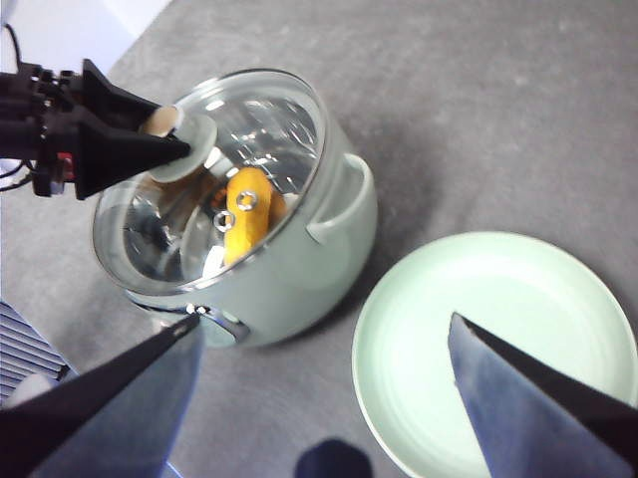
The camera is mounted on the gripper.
| end effector tip to the yellow-orange corn distance | 0.305 m |
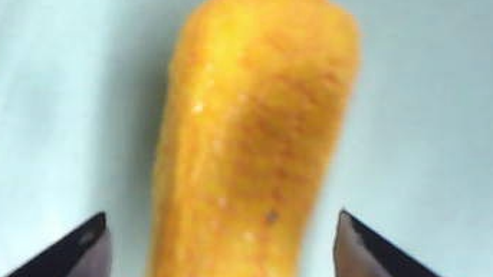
| end effector tip to the corn distance | 0.009 m |
